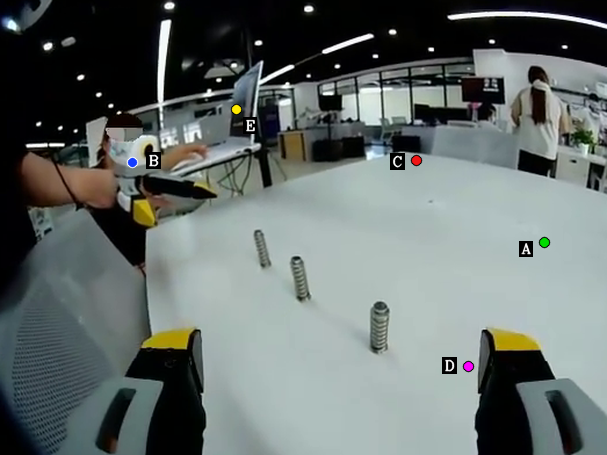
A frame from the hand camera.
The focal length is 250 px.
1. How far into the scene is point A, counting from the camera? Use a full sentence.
From where the picture was taken, point A is about 28.3 centimetres away.
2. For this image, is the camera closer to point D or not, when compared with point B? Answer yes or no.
yes
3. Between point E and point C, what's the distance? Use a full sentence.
Measured in 3D, the distance from point E to point C is 79.1 centimetres.
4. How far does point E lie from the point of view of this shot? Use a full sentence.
Measured from the camera, point E is 81.5 centimetres away.
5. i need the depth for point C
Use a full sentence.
The depth of point C is 99.6 centimetres.
